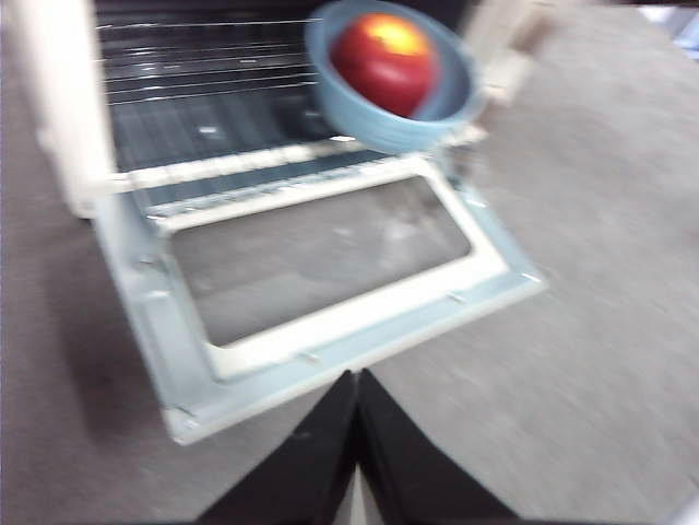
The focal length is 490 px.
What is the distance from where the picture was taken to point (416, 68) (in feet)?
1.163

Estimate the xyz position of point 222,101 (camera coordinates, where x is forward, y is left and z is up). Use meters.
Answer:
(0.433, 0.118, 0.141)

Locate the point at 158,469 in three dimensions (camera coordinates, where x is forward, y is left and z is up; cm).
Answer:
(28.5, 11.4, -11.8)

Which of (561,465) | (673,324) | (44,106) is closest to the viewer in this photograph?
(44,106)

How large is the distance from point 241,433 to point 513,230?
0.318m

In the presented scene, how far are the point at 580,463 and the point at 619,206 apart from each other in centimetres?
31.4

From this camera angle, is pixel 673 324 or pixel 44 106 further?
pixel 673 324

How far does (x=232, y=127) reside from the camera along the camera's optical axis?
1.387 feet

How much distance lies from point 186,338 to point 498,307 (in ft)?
0.855

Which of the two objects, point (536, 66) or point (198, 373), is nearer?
point (198, 373)

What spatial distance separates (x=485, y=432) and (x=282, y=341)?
0.547 ft

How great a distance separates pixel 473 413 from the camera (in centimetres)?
36.5

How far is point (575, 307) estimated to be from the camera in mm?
455

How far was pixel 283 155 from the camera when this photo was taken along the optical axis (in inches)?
15.05

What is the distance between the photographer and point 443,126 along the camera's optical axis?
33.3 centimetres

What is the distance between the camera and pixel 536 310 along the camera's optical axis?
17.32 inches

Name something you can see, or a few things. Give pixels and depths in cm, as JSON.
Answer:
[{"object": "bowl", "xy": [371, 121], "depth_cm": 33.1}]

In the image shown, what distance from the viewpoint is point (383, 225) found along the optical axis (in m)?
0.439
